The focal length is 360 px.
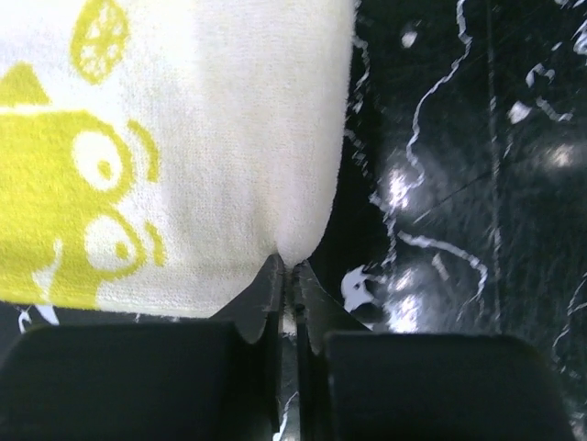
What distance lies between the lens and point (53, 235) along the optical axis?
151 millimetres

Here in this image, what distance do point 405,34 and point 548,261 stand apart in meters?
0.103

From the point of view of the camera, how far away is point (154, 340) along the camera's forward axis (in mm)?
34

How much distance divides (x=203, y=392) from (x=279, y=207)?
0.100m

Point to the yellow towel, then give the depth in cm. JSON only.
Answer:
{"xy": [184, 138], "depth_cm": 13.8}

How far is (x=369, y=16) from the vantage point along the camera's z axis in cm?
13.2

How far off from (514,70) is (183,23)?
121 millimetres

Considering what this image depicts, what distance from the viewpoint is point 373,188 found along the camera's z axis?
0.143 meters

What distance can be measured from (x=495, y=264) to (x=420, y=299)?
0.033m

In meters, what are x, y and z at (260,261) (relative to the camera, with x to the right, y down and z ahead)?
(-0.014, 0.015, 0.143)

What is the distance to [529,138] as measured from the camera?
0.431ft

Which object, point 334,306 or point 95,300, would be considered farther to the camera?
point 95,300

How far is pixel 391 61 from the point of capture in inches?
5.25

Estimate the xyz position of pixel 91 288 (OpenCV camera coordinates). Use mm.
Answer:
(-87, 27, 151)

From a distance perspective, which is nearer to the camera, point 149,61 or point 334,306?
point 334,306

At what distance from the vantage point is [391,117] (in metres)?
0.137

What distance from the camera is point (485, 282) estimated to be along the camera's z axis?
143 mm
